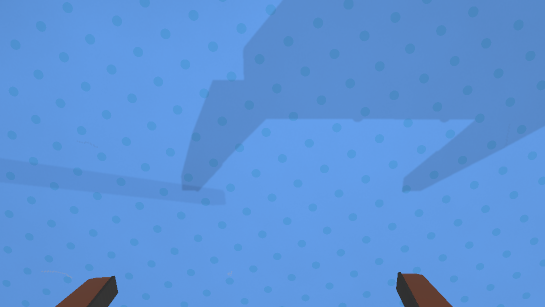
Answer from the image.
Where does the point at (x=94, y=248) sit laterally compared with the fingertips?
Left by 0.081 m
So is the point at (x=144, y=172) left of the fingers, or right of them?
Left
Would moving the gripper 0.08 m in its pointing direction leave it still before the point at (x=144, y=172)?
No
